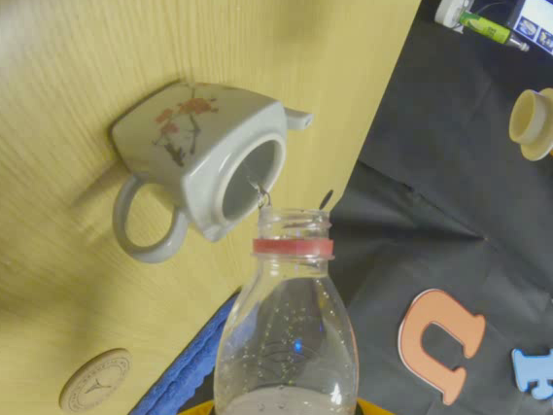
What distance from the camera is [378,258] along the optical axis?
774 millimetres

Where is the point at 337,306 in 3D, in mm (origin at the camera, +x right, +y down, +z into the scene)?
(22, 39, 106)

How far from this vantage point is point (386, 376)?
0.610 m

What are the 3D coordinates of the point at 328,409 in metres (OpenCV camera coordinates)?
(0.018, 0.075, 0.086)

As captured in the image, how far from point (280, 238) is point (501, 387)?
827 mm

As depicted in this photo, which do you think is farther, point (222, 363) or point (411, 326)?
point (411, 326)

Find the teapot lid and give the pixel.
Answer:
(535, 122)

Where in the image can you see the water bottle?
(286, 368)

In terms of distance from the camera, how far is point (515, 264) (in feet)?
2.260

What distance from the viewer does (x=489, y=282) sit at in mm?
681

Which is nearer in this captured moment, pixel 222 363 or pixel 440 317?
pixel 222 363

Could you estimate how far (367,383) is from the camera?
60.7 cm

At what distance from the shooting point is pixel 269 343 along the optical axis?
9.5 cm

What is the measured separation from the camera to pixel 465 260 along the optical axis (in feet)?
2.365

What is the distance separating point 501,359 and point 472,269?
10.82 inches

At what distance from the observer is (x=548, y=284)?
25.84 inches

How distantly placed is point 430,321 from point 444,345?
0.255ft

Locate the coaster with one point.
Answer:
(95, 380)

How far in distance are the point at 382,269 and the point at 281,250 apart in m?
0.713
